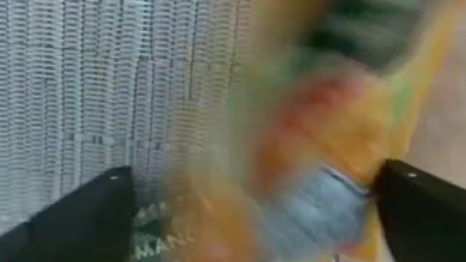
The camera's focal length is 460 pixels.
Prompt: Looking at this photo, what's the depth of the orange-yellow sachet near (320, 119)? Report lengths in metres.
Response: 0.090

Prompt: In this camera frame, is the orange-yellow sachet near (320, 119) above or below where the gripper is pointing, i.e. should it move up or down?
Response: up

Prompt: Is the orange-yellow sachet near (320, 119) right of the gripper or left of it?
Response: right

